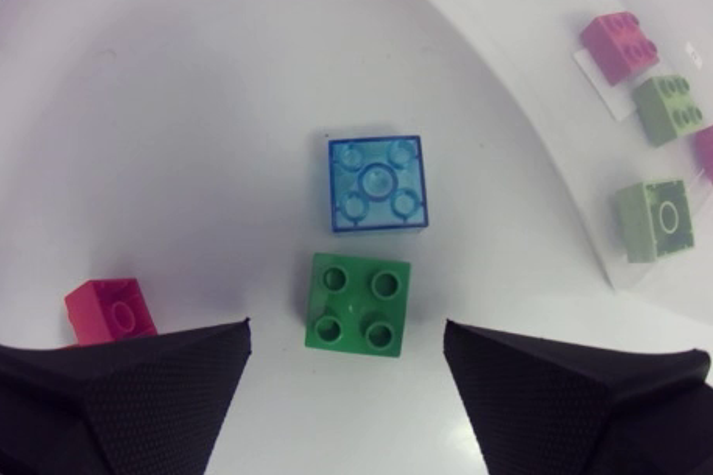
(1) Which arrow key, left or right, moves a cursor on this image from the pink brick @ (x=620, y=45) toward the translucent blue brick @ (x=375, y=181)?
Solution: left
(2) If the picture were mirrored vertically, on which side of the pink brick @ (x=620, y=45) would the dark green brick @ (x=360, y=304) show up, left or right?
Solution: left
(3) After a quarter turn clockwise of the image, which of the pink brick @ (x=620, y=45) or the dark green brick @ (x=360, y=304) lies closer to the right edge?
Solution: the pink brick
